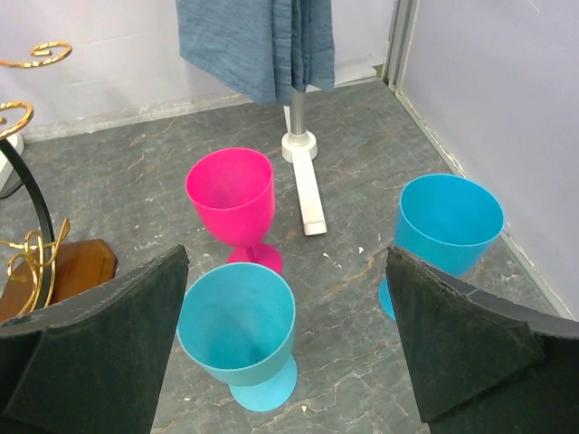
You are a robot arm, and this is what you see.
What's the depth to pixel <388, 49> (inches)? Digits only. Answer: 28.1
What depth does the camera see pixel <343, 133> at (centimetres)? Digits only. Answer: 62.2
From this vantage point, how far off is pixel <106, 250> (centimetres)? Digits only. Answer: 47.9
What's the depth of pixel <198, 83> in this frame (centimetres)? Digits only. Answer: 65.1
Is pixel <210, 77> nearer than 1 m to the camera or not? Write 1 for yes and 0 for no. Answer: 1
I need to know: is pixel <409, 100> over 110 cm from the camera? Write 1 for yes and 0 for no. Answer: 0
